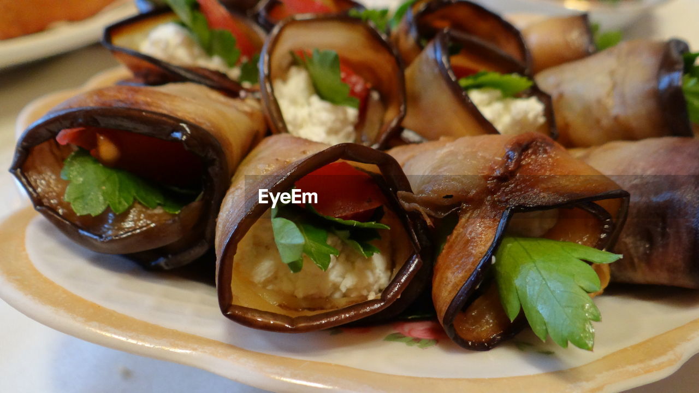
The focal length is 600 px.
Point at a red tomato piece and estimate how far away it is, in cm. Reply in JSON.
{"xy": [138, 154], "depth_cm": 14.5}
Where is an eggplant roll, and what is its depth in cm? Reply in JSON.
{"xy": [147, 152], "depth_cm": 14.5}
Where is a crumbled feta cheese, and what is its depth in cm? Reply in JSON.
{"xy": [312, 277], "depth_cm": 12.8}
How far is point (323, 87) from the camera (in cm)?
17.9
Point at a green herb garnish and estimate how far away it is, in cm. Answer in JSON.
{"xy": [551, 286], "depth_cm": 11.7}
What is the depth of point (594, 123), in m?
0.179
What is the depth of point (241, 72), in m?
0.196
